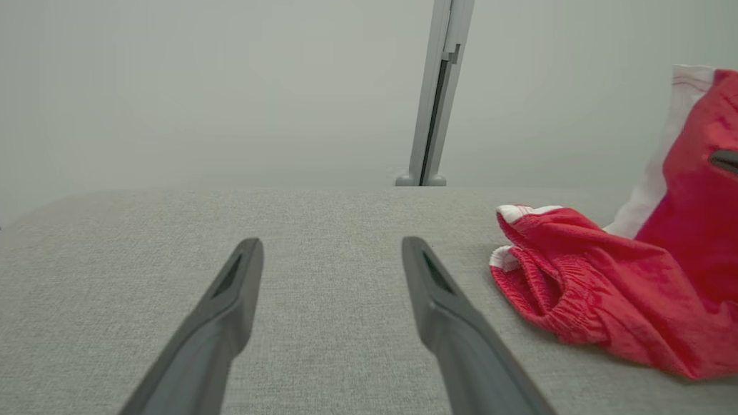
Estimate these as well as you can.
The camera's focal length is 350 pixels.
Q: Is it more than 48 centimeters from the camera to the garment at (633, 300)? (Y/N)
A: N
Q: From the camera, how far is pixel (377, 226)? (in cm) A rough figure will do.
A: Maybe 35 centimeters.
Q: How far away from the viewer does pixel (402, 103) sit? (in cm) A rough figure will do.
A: Estimated at 71 centimeters.
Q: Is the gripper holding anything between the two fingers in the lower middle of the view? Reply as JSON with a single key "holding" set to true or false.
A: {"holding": false}
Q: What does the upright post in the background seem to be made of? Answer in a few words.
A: Silvery metal, possibly aluminium
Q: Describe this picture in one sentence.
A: Two dark gripper fingers reach over a grey, fabric-like surface, with a crumpled red and white cloth item at the right and a pale background with a metal post behind.
